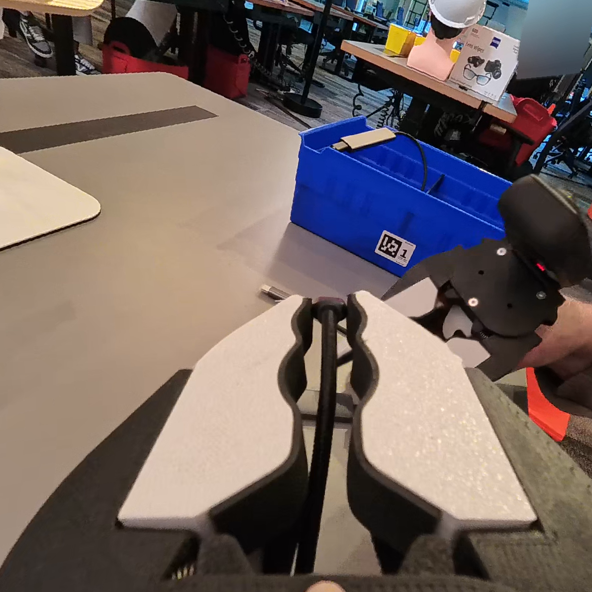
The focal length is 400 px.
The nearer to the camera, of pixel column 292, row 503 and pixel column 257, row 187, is pixel column 292, row 503.
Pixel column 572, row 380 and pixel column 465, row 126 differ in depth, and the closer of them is pixel column 572, row 380.
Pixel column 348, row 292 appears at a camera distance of four hundred fifteen millimetres.
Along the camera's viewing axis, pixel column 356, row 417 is seventy-nine millimetres out.
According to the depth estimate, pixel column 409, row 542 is sixty-four millimetres from the camera.
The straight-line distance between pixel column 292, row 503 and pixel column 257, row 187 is five hundred twenty-five millimetres.
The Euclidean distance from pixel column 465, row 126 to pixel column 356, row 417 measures two thousand nine hundred eleven millimetres.
